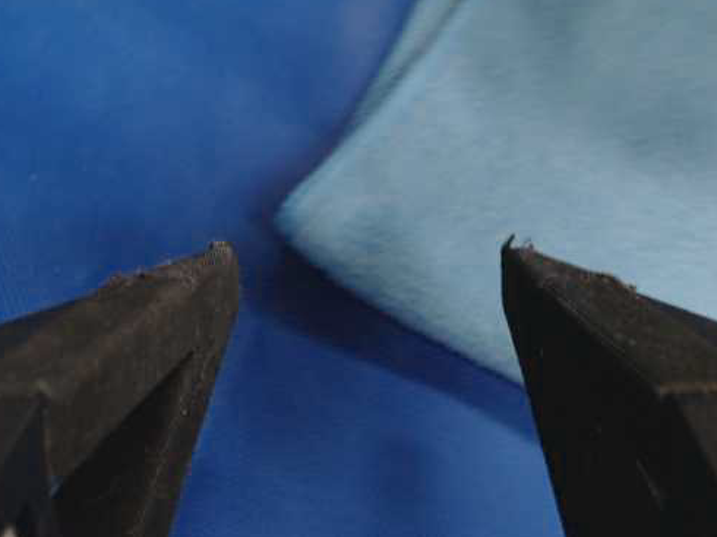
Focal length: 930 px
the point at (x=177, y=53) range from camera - 23.2 centimeters.
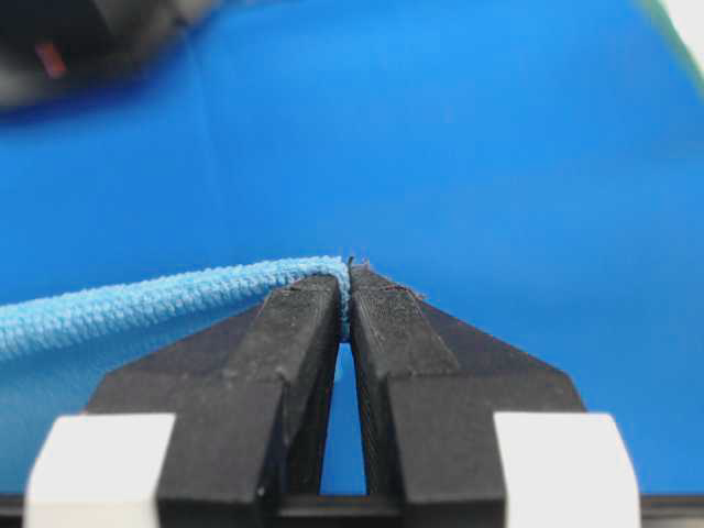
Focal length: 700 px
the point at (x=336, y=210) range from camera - 32.5 centimeters.
